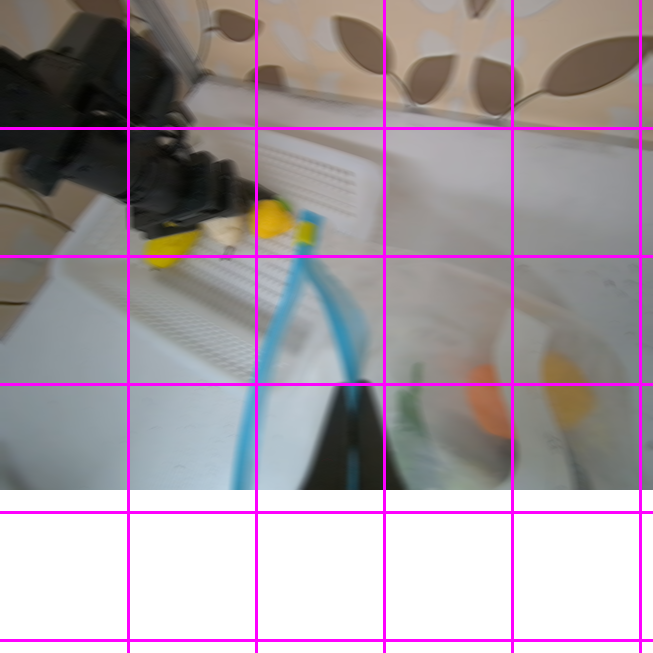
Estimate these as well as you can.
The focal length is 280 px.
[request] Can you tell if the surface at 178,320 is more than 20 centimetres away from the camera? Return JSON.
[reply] {"estimate": true}
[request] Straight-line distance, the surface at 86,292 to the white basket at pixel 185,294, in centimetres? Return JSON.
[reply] {"estimate_cm": 11.0}
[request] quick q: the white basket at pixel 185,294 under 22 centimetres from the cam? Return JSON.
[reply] {"estimate": false}
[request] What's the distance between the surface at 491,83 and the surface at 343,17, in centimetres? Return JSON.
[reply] {"estimate_cm": 25.3}
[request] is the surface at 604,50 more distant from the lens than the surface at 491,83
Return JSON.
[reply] {"estimate": false}
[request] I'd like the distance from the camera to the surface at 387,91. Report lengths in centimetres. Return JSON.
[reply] {"estimate_cm": 50.9}
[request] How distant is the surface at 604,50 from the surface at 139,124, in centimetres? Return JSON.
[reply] {"estimate_cm": 54.2}
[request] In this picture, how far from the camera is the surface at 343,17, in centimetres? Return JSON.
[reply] {"estimate_cm": 43.2}
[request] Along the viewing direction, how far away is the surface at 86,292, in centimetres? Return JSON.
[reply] {"estimate_cm": 33.3}
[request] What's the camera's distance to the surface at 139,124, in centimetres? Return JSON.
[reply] {"estimate_cm": 25.2}
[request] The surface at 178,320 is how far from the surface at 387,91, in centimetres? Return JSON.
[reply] {"estimate_cm": 48.5}
